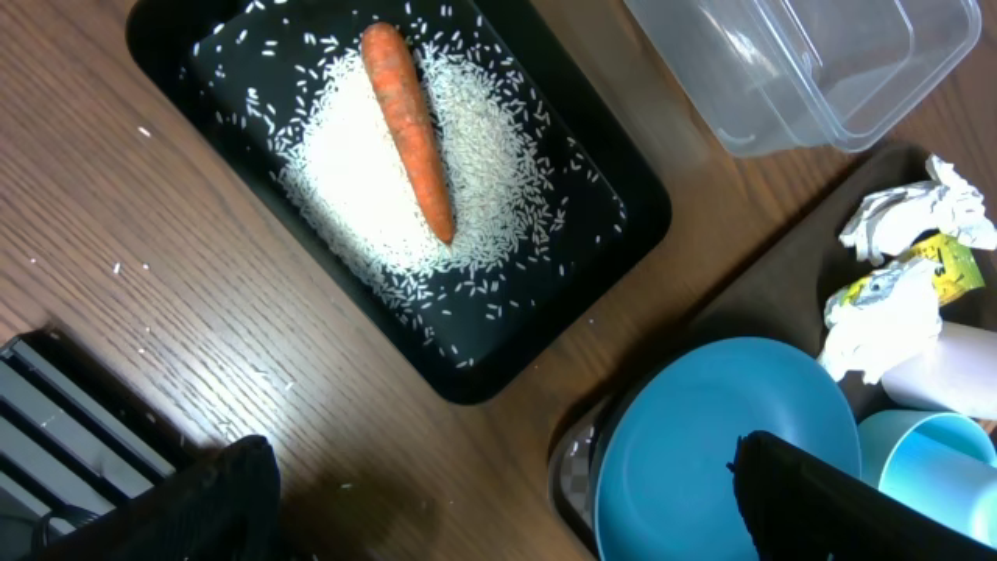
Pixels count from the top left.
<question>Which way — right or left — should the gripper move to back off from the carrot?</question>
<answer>Right</answer>
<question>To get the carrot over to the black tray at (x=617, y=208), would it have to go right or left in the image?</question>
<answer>Right</answer>
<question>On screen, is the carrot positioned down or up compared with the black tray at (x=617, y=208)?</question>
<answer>Up</answer>
